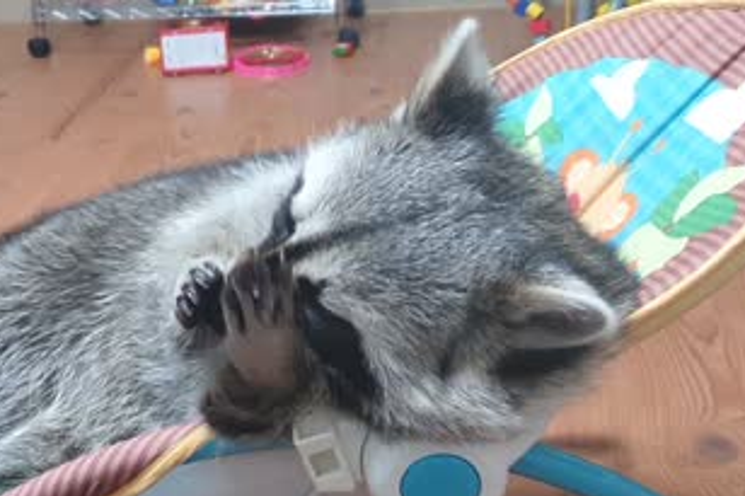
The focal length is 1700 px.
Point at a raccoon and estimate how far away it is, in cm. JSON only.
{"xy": [216, 306], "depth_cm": 89.9}
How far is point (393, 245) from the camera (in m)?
0.906
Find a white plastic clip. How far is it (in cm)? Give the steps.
Location: (322, 453)
Opposite edges: (305, 417), (342, 489)
Size in pixels = √((342 - 305)² + (489 - 417)²) = 81 px
Actual size ≈ 4.1 cm
Distance from the camera = focal length × actual size / size in pixels = 1700 × 4.1 / 81 = 86.0 cm
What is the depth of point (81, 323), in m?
1.012
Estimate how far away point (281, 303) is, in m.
0.868
